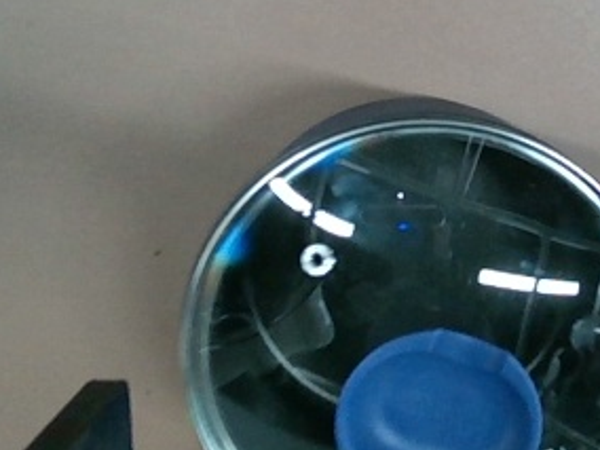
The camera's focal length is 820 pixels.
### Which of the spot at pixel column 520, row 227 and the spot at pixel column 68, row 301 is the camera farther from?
spot at pixel column 68, row 301

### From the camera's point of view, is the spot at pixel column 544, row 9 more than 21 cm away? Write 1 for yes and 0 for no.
1

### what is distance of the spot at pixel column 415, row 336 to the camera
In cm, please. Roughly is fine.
24

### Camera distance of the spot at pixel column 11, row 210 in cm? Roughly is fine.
38

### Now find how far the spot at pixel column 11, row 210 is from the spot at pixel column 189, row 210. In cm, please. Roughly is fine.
8

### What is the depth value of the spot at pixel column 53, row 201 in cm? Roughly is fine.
38

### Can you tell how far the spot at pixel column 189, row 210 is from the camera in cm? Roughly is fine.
38

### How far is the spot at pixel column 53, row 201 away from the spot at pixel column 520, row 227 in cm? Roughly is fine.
20

